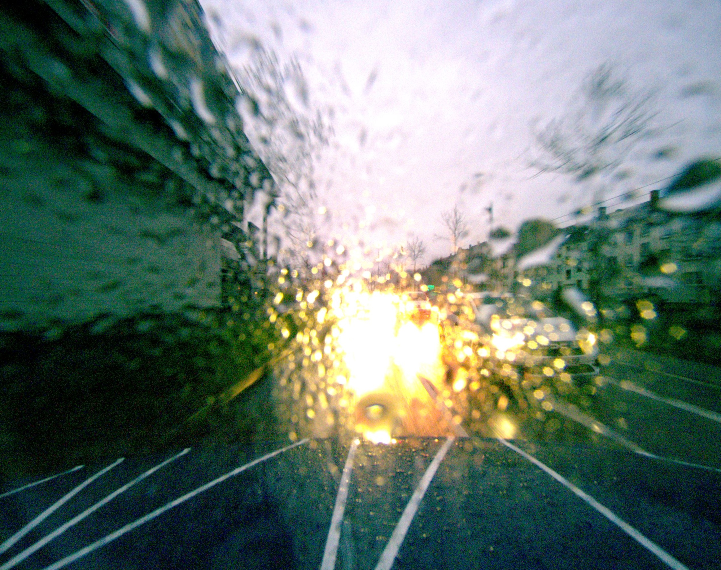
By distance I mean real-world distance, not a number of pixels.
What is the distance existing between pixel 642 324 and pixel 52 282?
2409cm

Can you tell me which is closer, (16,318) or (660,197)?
(16,318)

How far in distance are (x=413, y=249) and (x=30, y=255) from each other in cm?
3088

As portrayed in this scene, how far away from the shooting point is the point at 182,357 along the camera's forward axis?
6459 millimetres

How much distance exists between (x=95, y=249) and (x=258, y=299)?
76.9ft

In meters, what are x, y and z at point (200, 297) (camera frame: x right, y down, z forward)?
(-13.01, 1.06, 22.70)

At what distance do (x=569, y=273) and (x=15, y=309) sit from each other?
65.9 meters

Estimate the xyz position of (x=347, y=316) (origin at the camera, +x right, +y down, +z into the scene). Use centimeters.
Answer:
(-97, 234, 2084)

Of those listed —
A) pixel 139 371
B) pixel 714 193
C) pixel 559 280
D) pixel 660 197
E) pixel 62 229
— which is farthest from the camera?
pixel 559 280

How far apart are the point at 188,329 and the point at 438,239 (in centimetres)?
1790

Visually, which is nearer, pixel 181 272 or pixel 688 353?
pixel 688 353

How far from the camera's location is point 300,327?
11.9 m

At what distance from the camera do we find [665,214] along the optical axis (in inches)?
1469

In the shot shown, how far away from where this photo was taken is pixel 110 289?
14056mm

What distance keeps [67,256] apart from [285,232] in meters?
9.82

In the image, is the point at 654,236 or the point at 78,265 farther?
the point at 654,236

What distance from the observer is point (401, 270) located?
48.7m

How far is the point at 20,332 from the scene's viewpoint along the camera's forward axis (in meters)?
9.88

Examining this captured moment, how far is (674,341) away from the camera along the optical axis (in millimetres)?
7583

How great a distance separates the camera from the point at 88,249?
1300 cm

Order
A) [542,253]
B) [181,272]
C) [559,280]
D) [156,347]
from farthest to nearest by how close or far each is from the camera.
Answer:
[542,253], [559,280], [181,272], [156,347]

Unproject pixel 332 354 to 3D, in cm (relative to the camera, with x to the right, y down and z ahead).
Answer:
(-79, 192, 774)

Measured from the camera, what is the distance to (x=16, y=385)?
194 inches
